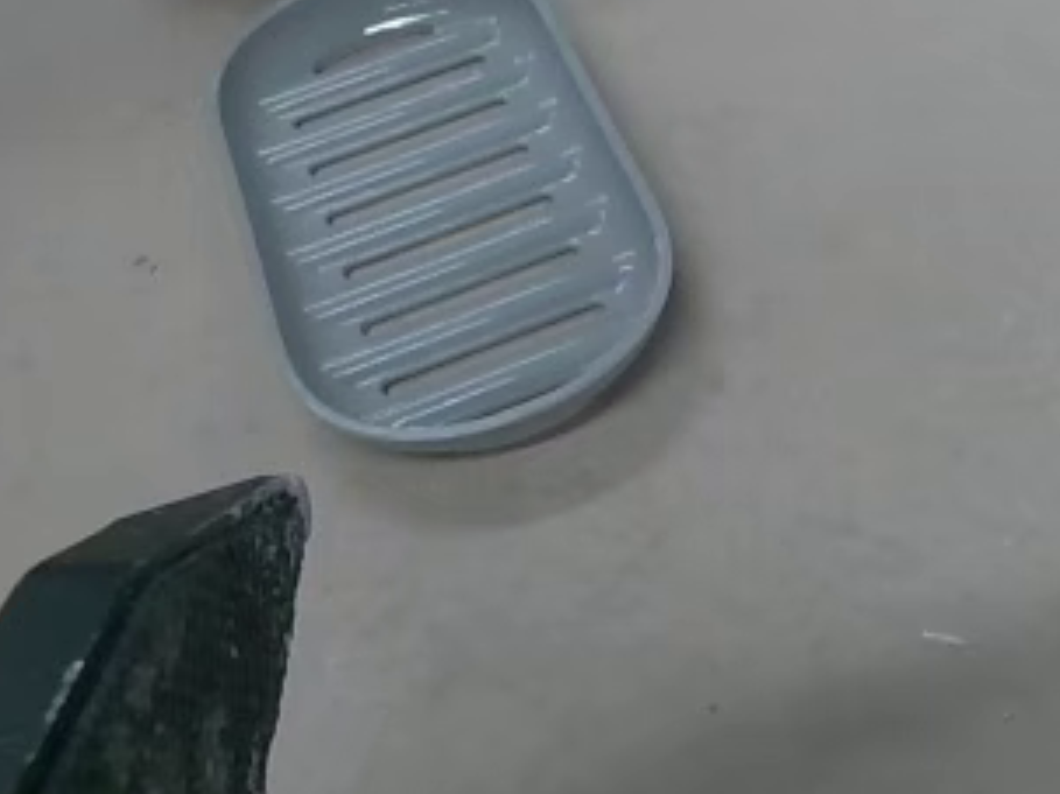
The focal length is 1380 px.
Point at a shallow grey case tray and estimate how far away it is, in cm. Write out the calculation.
Position in the image: (453, 218)
Edge pixels: (262, 259), (623, 149)
Size in pixels = √((623 − 262)² + (259 − 149)²) = 377 px
True size ≈ 5.4 cm
Depth = focal length × true size ÷ size in pixels = 1380 × 5.4 ÷ 377 = 19.8 cm
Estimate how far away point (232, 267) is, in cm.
19.9
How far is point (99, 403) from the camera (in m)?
0.186
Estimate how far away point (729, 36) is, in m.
0.215
